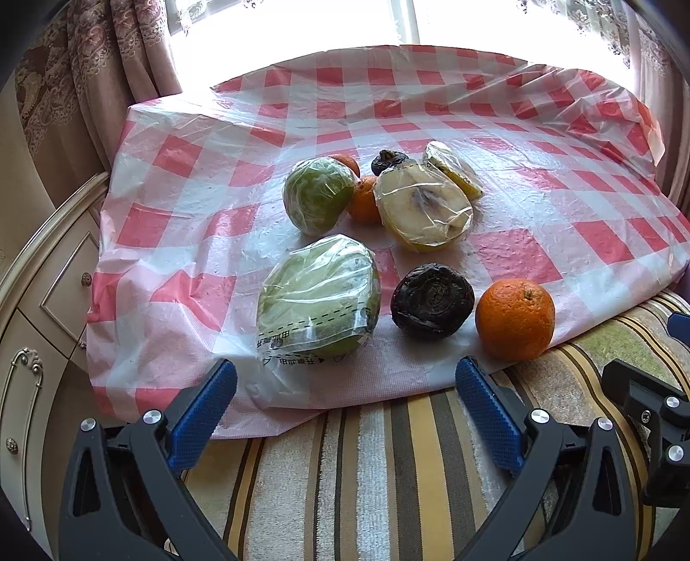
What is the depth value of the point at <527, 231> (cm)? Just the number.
16.9
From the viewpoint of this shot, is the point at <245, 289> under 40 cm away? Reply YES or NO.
YES
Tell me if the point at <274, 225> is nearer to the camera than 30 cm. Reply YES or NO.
YES
